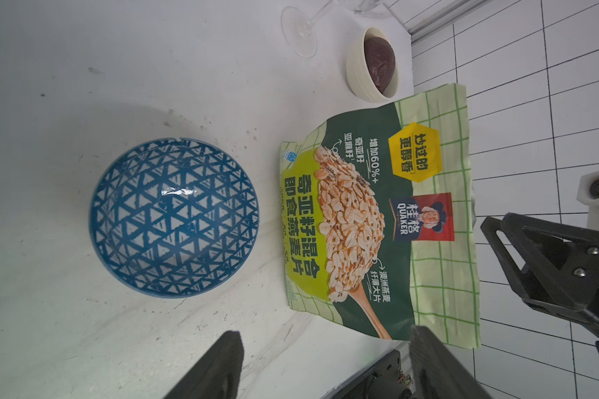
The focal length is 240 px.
> check: width of the oat pouch < 10 centimetres?
no
> Ranking the bowl at <188, 241> and the oat pouch by distance from the camera, which comes out farther?
The oat pouch is more distant.
